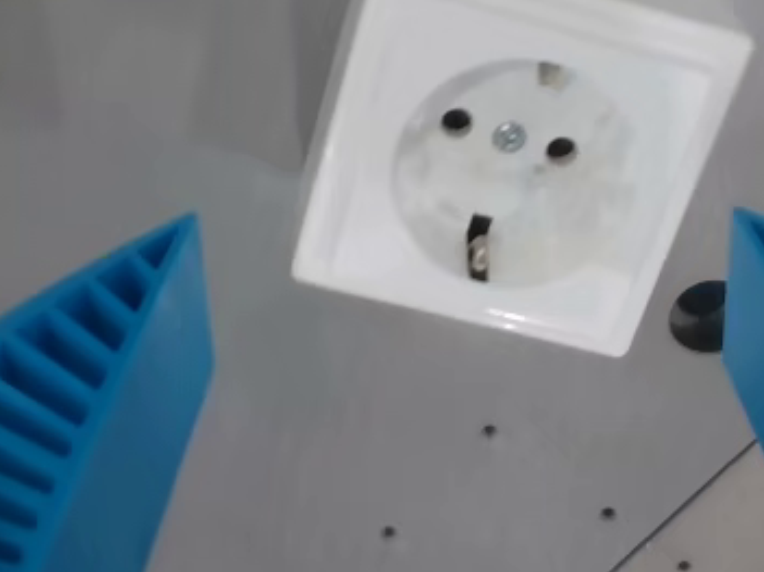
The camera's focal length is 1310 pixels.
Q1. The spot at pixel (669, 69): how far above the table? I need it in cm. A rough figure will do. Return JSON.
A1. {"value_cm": 5}

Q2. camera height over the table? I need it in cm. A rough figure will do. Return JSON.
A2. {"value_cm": 25}

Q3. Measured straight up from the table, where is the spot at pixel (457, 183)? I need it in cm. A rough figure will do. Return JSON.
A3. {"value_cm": 3}

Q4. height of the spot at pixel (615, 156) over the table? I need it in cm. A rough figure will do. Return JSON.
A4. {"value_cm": 4}

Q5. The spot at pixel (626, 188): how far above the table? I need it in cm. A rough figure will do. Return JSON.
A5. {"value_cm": 5}

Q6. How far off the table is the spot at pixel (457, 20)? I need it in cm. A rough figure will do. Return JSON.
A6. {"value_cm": 5}

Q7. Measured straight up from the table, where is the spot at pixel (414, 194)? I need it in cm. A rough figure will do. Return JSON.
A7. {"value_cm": 4}

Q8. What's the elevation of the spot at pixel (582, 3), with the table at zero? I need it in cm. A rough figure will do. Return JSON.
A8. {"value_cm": 5}

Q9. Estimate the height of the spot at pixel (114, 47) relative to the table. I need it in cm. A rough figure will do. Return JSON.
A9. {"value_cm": 0}

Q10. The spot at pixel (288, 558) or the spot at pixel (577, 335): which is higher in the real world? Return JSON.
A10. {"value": "spot at pixel (577, 335)"}

